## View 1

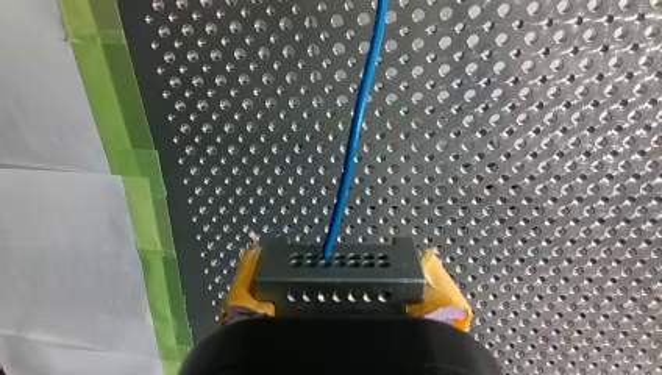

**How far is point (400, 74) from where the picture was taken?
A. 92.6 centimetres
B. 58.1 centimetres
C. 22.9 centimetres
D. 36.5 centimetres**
D

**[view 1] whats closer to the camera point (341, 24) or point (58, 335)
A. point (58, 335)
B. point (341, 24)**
B

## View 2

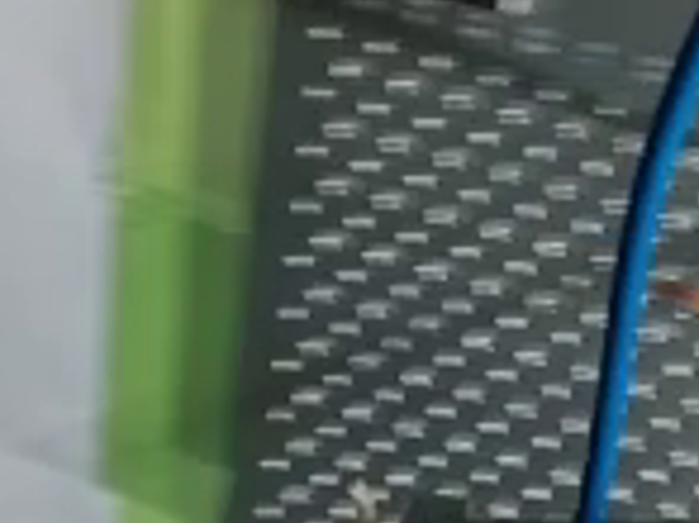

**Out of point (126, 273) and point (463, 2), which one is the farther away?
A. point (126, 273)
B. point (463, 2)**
A

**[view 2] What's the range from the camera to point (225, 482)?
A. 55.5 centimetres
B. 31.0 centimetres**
A

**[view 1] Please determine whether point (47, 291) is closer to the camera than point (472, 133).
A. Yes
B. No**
B

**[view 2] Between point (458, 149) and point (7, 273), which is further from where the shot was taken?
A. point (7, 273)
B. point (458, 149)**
A

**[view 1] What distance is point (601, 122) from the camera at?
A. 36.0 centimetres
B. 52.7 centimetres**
A

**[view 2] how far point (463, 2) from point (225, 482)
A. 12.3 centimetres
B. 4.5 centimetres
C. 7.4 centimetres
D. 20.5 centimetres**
D

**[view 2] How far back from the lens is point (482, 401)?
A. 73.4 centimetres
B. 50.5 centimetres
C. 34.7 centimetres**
B

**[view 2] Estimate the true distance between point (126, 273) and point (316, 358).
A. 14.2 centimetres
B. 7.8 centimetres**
B

